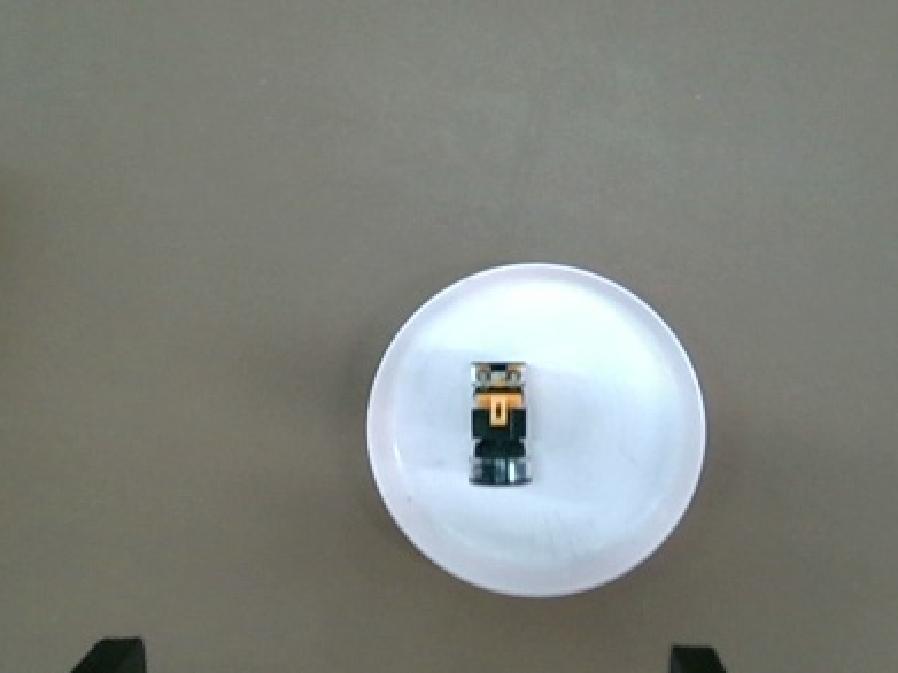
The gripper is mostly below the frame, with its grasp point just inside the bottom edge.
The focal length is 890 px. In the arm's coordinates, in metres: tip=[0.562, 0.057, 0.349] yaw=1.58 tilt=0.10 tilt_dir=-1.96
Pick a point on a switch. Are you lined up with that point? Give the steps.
Switch: pixel (501, 423)
Where the gripper would land: (503, 412)
Offset right in the image: about -0.001 m
Offset up in the image: about -0.006 m
Image right, in the arm's axes = (cos(yaw), sin(yaw)) = (cos(1.58), sin(1.58)) = (-0.009, 1.000)
Image up, in the arm's axes = (-sin(yaw), cos(yaw)) = (-1.000, -0.009)
Move = offset right * image right + offset up * image up = -0.001 * (-0.009, 1.000) + (-0.006) * (-1.000, -0.009) = (0.006, -0.001) m
New position = tip + move = (0.562, 0.057) + (0.006, -0.001) = (0.568, 0.056) m
Length of the move = sqrt(0.006^2 + (-0.001)^2) = 0.006 m
Lined up (within 0.02 m)? 0.006 < 0.02, so yes
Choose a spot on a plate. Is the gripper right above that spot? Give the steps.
Plate: pixel (628, 478)
Where the gripper would land: (503, 412)
Offset right in the image: about 0.067 m
Offset up in the image: about -0.043 m
Image right, in the arm's axes = (cos(yaw), sin(yaw)) = (cos(1.58), sin(1.58)) = (-0.009, 1.000)
Image up, in the arm's axes = (-sin(yaw), cos(yaw)) = (-1.000, -0.009)
Move = offset right * image right + offset up * image up = 0.067 * (-0.009, 1.000) + (-0.043) * (-1.000, -0.009) = (0.042, 0.067) m
New position = tip + move = (0.562, 0.057) + (0.042, 0.067) = (0.604, 0.124) m
Length of the move = sqrt(0.042^2 + 0.067^2) = 0.079 m
Lined up (within 0.02 m)? 0.079 >= 0.02, so no
